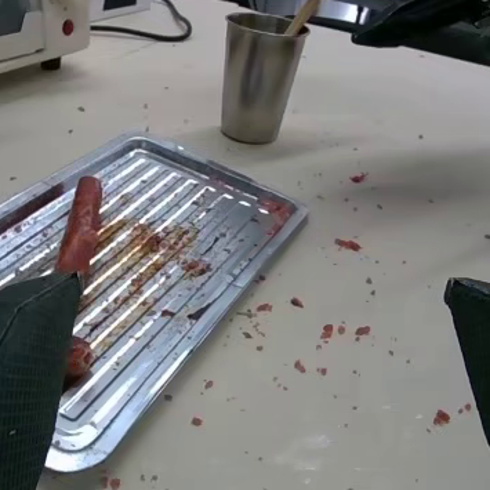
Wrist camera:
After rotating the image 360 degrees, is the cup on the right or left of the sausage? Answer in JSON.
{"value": "right"}
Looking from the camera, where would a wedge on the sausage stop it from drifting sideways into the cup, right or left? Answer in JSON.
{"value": "right"}
